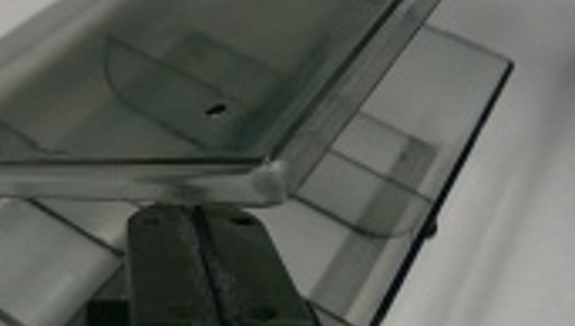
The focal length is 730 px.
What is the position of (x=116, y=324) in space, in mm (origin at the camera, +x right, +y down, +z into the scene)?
(-21, 19, 85)

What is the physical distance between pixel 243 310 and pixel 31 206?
0.162 m

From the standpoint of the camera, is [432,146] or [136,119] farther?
[432,146]

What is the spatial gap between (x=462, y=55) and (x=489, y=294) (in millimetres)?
81

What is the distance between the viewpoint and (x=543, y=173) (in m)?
0.305

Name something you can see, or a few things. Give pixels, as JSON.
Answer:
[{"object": "clear lid", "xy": [203, 65]}]

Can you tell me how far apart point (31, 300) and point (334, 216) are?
107mm

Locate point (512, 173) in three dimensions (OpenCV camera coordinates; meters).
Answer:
(0.082, 0.005, 0.301)

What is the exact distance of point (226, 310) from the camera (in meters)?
0.078

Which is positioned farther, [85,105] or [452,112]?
[452,112]

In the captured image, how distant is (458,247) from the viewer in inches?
10.38

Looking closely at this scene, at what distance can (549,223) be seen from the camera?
28.5 cm

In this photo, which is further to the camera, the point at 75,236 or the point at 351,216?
the point at 351,216

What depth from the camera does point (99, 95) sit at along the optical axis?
254mm

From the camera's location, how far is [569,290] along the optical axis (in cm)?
26.3

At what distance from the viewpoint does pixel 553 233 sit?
28.2 centimetres

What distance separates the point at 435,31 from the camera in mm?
270

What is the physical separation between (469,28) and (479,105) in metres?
0.104
